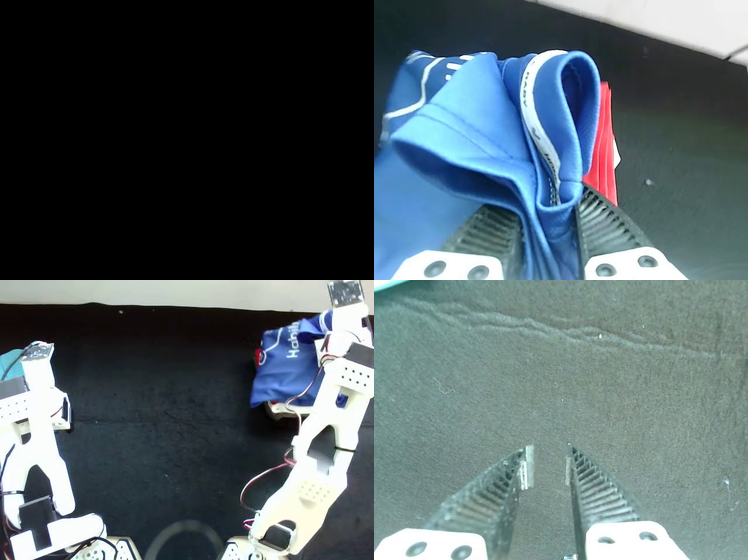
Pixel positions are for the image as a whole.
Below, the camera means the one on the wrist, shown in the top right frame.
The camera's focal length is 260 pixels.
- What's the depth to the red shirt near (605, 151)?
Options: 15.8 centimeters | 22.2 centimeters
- 22.2 centimeters
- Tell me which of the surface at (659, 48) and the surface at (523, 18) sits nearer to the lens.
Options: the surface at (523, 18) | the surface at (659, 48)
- the surface at (523, 18)
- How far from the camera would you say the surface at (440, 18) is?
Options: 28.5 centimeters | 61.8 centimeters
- 28.5 centimeters
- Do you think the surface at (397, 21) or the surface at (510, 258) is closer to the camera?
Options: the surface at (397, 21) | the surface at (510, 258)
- the surface at (510, 258)
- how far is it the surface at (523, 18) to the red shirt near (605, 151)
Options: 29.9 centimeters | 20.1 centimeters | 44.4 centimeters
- 20.1 centimeters
